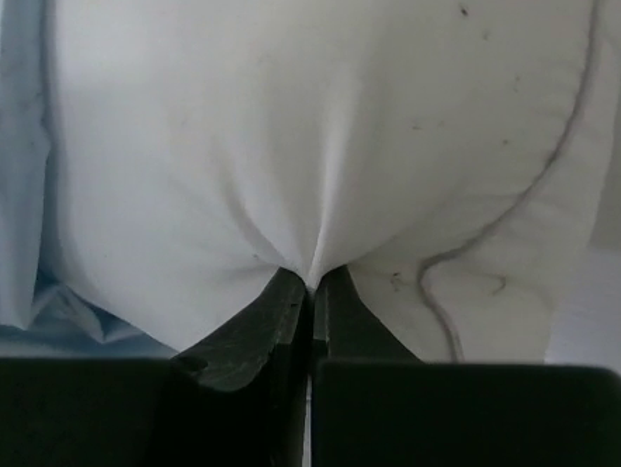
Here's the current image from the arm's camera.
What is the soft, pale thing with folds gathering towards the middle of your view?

It is a piece of white fabric.

Can you estimate how far the surface at (597,328) is from the spot located at (326,69), in centimetres? Just the number.

19.3

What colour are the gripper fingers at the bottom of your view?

The gripper fingers are black.

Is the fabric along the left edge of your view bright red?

No, it's light blue.

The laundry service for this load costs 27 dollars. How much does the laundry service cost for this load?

The laundry service costs 27 dollars.

